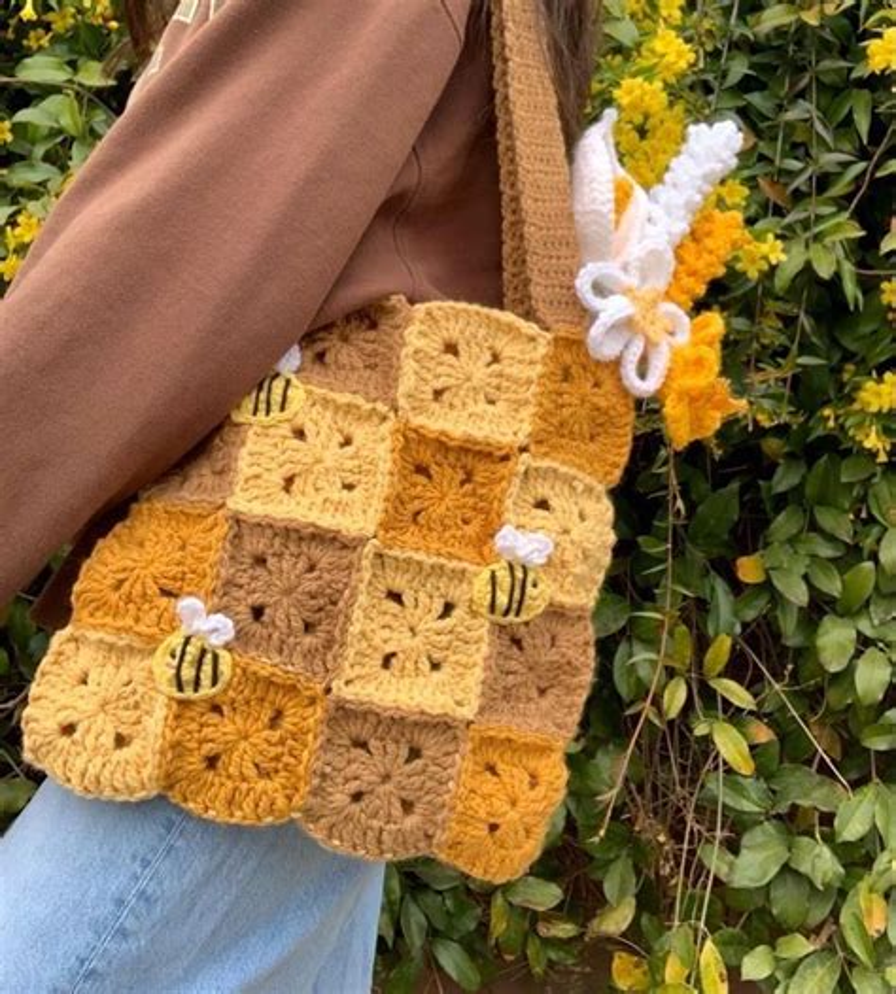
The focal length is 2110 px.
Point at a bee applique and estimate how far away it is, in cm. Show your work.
Pixel: (195, 654)
Edges: (182, 700), (205, 607)
Apparent size = √((205 − 182)² + (700 − 607)²) = 96 px
Physical size ≈ 5.5 cm
Distance = focal length × physical size ÷ apparent size = 2110 × 5.5 ÷ 96 = 120.9 cm
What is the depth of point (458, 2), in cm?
129.2
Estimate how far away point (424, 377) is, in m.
1.288
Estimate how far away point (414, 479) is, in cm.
128.9
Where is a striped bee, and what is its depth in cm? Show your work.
Pixel: (515, 579)
Edges: (499, 624), (532, 531)
Apparent size = √((532 − 499)² + (624 − 531)²) = 99 px
Physical size ≈ 6.0 cm
Distance = focal length × physical size ÷ apparent size = 2110 × 6.0 ÷ 99 = 127.9 cm
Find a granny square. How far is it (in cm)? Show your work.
Pixel: (414, 637)
Edges: (401, 552), (426, 713)
Apparent size = √((426 − 401)² + (713 − 552)²) = 163 px
Physical size ≈ 9.8 cm
Distance = focal length × physical size ÷ apparent size = 2110 × 9.8 ÷ 163 = 126.9 cm
